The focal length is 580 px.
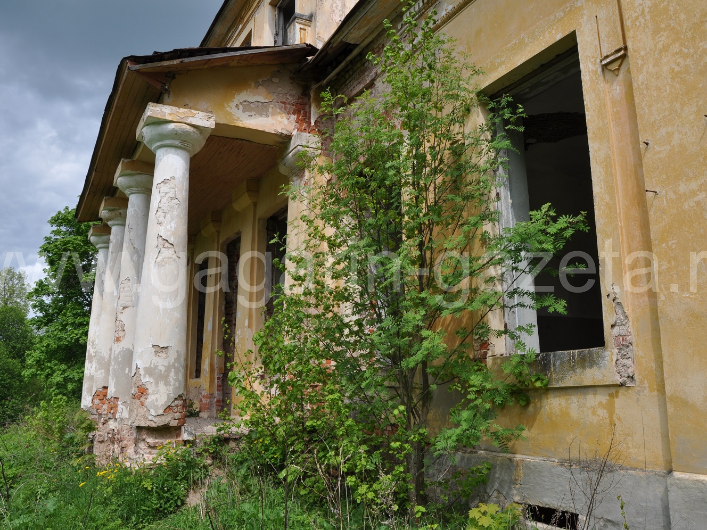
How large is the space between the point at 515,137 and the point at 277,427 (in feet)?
11.7

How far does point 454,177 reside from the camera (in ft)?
16.5

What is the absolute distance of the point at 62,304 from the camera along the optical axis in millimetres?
19373

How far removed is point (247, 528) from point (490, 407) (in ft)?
6.79

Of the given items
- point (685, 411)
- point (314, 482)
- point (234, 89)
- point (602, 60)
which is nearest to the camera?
point (685, 411)

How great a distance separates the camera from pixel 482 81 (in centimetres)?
533

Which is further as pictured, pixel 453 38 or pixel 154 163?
pixel 154 163

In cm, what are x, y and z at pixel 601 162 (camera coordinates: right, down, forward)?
(178, -73, 412)

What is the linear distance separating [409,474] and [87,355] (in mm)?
8413

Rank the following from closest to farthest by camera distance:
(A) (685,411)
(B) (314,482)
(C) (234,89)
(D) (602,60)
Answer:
1. (A) (685,411)
2. (D) (602,60)
3. (B) (314,482)
4. (C) (234,89)

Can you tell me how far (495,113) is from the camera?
526 centimetres

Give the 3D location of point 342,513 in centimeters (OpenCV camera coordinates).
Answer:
(-9, 208, 483)

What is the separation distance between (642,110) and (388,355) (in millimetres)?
2656

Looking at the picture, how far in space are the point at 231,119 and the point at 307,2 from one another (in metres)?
4.96

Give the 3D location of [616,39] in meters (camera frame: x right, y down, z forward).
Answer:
(1.88, -1.61, 4.10)

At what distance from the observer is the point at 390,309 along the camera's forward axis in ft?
15.9

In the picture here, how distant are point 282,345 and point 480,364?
72.2 inches

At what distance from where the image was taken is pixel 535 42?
15.7 ft

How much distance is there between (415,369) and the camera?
16.8 feet

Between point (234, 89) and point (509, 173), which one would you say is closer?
point (509, 173)

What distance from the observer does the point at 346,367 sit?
5075mm

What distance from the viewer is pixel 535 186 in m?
8.25

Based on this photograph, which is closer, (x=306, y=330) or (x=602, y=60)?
(x=602, y=60)
